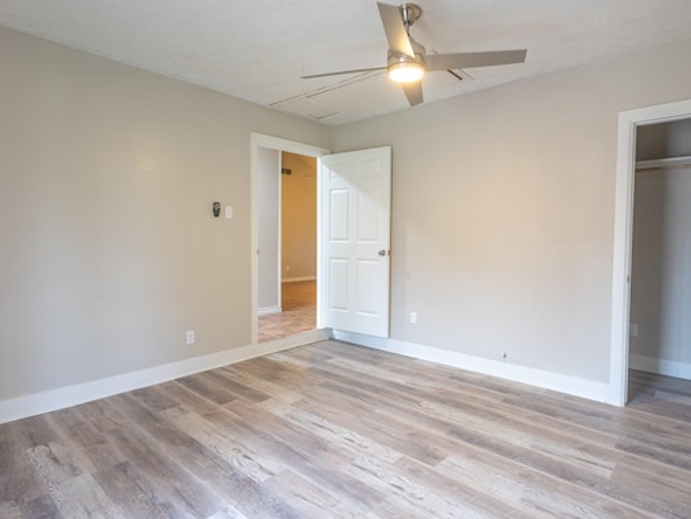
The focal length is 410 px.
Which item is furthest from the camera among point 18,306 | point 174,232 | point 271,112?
point 271,112

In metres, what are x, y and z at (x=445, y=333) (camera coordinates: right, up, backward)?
(0.97, -0.71, -3.94)

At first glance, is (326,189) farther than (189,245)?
Yes

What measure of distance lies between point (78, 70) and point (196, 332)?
7.25ft

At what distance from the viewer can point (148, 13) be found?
2455 millimetres

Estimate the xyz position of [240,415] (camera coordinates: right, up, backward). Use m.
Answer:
(-0.72, -1.07, -2.84)

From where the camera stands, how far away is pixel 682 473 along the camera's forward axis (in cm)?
209

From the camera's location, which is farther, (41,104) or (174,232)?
(174,232)

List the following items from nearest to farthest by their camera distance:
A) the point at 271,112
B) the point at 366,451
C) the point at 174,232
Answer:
the point at 366,451 → the point at 174,232 → the point at 271,112

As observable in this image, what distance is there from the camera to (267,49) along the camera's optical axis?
2.89 m

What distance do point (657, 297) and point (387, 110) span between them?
3.12 metres

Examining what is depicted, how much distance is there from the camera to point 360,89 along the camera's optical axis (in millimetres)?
3597

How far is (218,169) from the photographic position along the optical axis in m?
3.80

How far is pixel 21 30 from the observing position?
271 centimetres

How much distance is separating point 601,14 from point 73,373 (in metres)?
4.19

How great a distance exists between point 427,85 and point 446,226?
1.27 m

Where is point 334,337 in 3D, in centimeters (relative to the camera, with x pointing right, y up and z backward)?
(-12, -94, -496)

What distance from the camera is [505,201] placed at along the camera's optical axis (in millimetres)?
3488

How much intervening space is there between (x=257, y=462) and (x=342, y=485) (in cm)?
51

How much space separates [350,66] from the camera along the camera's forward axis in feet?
10.3

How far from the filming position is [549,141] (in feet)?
10.6

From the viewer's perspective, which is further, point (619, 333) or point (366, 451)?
point (619, 333)

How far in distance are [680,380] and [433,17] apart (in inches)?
142
